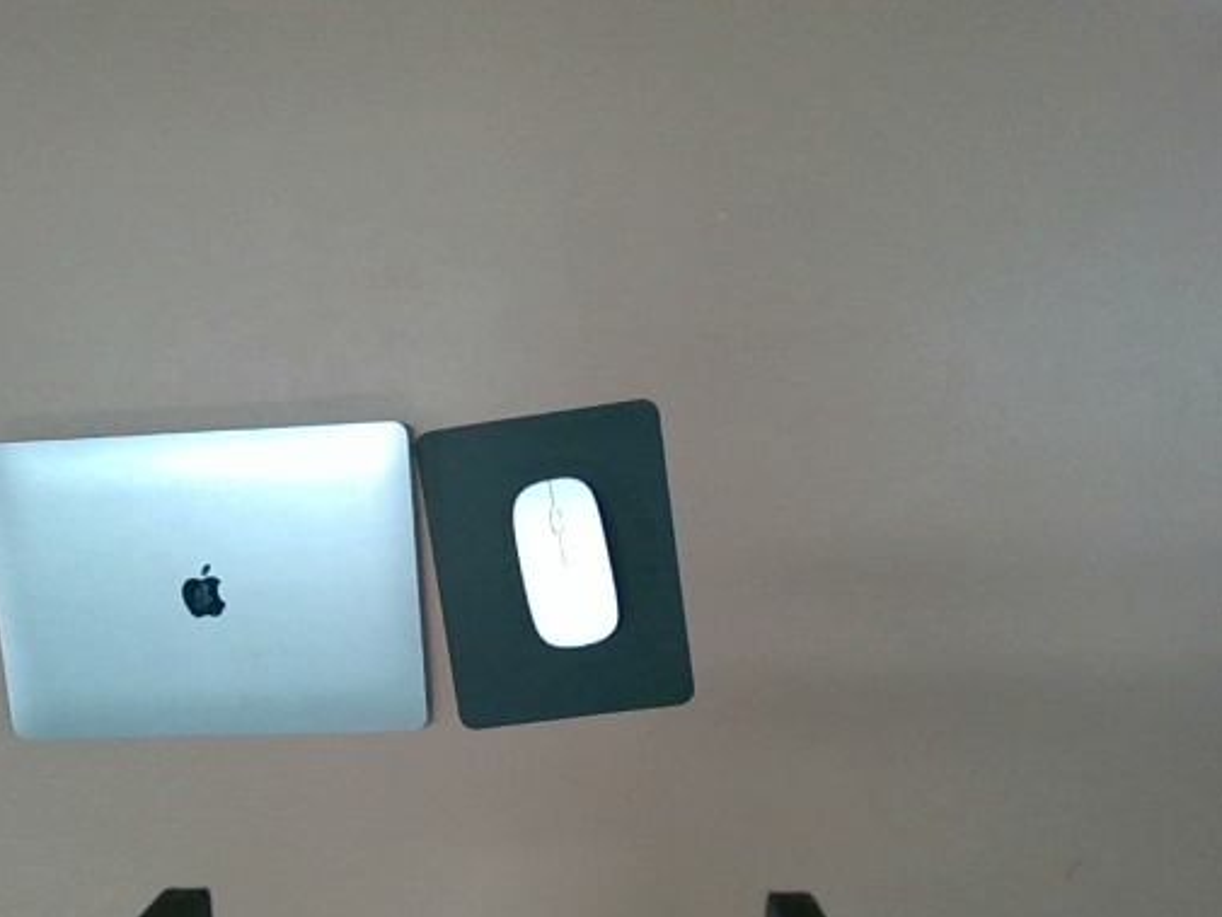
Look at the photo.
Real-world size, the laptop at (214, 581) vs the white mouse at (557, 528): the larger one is the laptop.
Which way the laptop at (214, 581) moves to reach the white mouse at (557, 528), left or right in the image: right.
